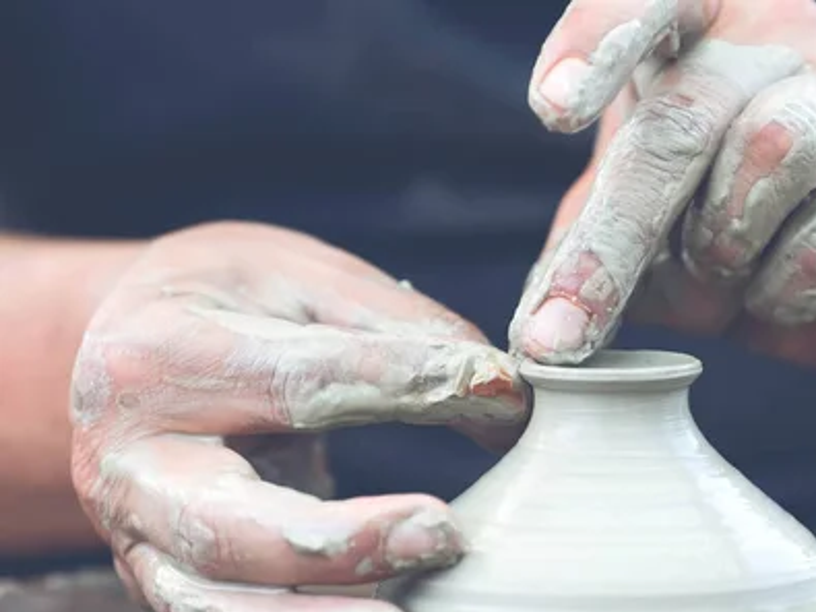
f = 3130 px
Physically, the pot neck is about 1.6in in length.
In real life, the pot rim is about 1.8in long.
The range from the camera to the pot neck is 32.0in.
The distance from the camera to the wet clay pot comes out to 30.7in.
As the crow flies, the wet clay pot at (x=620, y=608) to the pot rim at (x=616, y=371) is 2.6in.
